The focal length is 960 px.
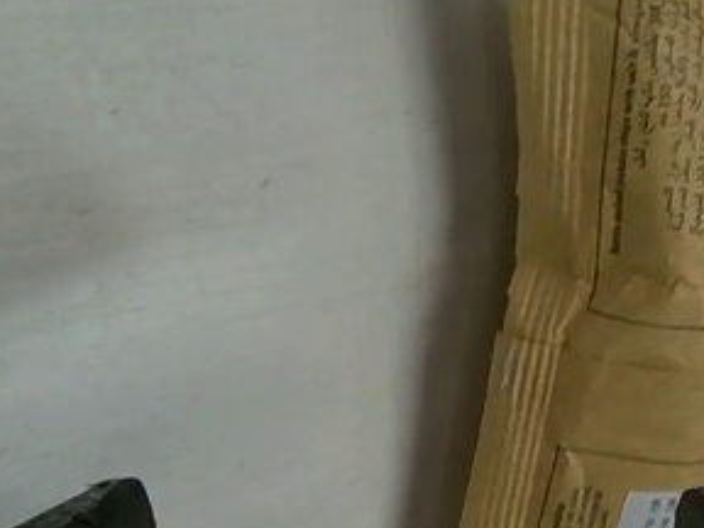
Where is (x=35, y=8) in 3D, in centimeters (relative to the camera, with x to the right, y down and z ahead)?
(-5.1, -4.1, 16.7)

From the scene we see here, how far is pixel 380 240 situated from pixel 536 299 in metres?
0.04

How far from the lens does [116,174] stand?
18.3 centimetres

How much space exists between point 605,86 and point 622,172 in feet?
0.06

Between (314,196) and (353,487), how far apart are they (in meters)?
0.08

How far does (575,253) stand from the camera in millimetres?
211

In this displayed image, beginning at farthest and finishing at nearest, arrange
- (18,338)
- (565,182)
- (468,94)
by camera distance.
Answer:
(468,94) → (565,182) → (18,338)

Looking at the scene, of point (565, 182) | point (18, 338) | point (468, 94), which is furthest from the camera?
point (468, 94)

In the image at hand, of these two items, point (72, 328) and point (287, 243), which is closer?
point (72, 328)

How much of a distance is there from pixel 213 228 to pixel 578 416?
0.09 meters

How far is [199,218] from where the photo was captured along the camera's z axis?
0.640ft

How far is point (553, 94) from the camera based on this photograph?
0.20 meters

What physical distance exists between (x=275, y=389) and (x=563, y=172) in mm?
79

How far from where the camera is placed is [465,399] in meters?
0.26

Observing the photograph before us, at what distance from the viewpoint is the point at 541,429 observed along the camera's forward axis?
0.22m

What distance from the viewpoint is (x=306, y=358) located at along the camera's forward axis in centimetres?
22.1

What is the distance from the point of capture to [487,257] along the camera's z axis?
0.25 meters

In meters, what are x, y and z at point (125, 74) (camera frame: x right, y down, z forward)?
(-0.039, -0.033, 0.179)

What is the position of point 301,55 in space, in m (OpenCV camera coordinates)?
(-0.009, -0.041, 0.199)

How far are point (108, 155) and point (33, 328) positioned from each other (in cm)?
3.4

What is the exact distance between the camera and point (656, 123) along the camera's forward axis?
19.3 centimetres

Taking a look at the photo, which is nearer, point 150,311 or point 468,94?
point 150,311
